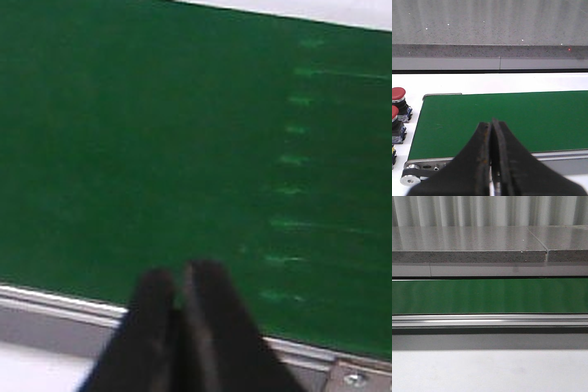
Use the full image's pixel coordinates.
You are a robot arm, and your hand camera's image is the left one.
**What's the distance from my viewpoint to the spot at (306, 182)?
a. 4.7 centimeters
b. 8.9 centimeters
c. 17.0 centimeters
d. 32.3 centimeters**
d

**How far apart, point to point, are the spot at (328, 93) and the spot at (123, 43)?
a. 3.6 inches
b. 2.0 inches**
a

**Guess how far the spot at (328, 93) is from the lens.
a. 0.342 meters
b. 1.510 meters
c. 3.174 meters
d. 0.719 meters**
a

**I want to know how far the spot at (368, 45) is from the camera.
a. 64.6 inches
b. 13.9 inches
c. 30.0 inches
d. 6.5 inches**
b

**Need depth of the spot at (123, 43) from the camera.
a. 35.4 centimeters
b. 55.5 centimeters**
a

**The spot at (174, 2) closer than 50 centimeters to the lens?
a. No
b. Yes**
b

